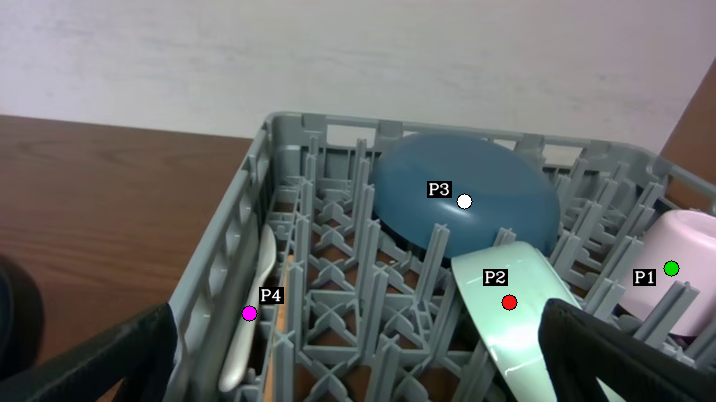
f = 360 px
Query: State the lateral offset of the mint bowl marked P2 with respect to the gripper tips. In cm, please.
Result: Right by 8.2 cm
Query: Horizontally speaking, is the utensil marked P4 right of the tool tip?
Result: No
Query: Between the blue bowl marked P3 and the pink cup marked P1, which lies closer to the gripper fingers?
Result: The blue bowl
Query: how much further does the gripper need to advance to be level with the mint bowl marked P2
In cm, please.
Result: About 8.2 cm
